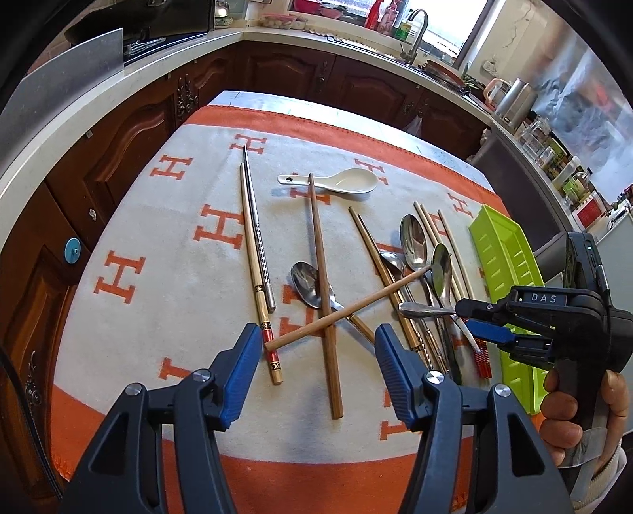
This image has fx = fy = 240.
Tell me: the surface at column 242, row 110 or the surface at column 396, row 66, which is nearer the camera?

The surface at column 242, row 110

Tell me: the surface at column 437, row 133 or the surface at column 256, row 242, which is nearer the camera?

The surface at column 256, row 242

Tell me: the surface at column 408, row 327 or the surface at column 398, row 423, which is nearer the camera?

The surface at column 398, row 423

What's the camera depth reading for the surface at column 120, row 225? Round it.

Approximately 19 cm

